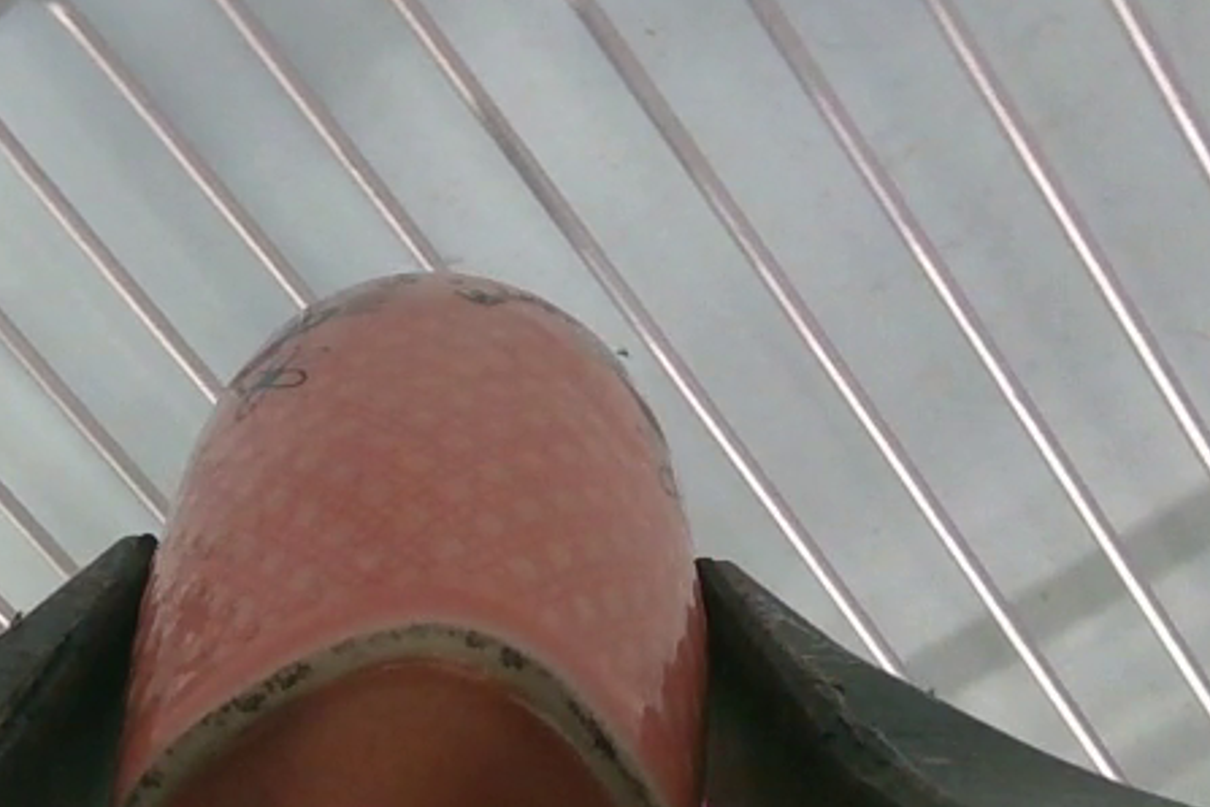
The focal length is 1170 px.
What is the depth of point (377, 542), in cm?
10.1
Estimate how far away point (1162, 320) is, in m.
0.250
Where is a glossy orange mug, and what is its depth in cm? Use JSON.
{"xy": [410, 786], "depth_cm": 10.1}
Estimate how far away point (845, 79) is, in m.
0.237
